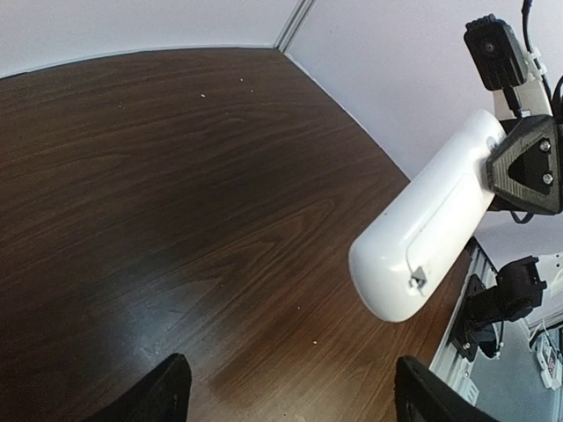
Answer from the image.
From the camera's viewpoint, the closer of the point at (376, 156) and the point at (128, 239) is the point at (128, 239).
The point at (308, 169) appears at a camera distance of 0.455 m.
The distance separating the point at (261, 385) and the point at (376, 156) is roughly 0.491 m.
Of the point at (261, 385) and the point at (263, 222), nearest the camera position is the point at (261, 385).
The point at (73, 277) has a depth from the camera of 0.218 m.
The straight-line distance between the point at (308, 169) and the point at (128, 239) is 0.285 m.
